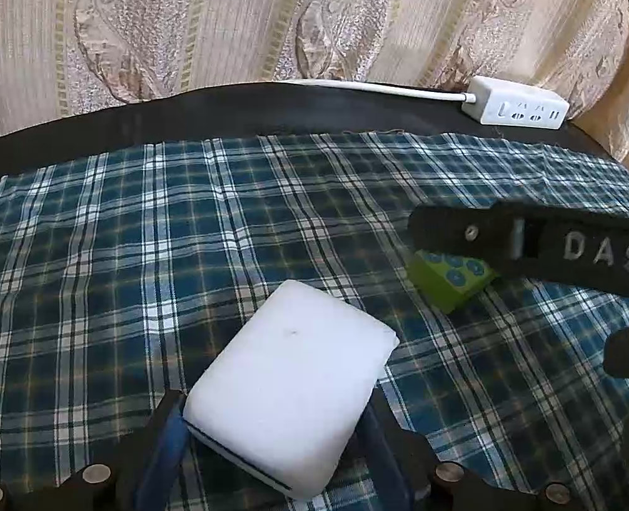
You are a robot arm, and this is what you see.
How much distance separates the camera from point (14, 268)? Round it. Answer in a sentence.
=> From the lens, point (14, 268) is about 15 cm away.
distance camera point (199, 427)
Round it. Answer in a sentence.
=> The image puts point (199, 427) at a depth of 9 cm.
Depth-wise, how much farther is point (430, 374) than point (386, 478)? Round it. Answer in a sentence.
=> The distance from the camera to point (430, 374) exceeds that to point (386, 478) by 6 cm.
How far from the camera would you say point (444, 25) is? Round it. Answer in a sentence.
=> The range from the camera to point (444, 25) is 31 cm.
Depth to point (543, 304), please. Round it. Answer in a sentence.
=> The z-distance from the camera to point (543, 304) is 18 cm.
Could you estimate how far point (262, 430) is from the camera? Round it. Answer in a sentence.
=> In camera coordinates, point (262, 430) has a depth of 9 cm.
Q: distance between point (444, 25) and point (386, 478)? Round it. Answer in a sentence.
=> The 3D distance between point (444, 25) and point (386, 478) comes to 37 cm.
Distance of point (543, 304) relative to point (14, 268)? Round it. Answer in a sentence.
=> The distance separating point (14, 268) and point (543, 304) is roughly 28 cm.
